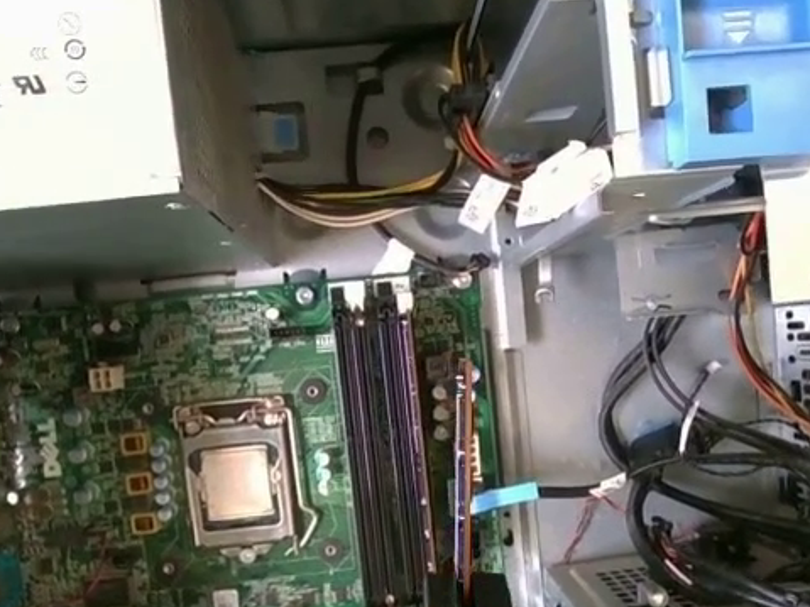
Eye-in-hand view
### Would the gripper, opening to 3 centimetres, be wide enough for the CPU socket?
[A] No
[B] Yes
A

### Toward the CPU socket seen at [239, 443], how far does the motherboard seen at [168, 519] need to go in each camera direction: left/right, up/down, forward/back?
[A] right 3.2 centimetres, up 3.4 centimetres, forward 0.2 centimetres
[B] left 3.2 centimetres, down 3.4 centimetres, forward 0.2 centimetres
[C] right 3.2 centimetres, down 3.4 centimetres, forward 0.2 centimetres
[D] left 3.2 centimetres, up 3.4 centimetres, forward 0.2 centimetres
A

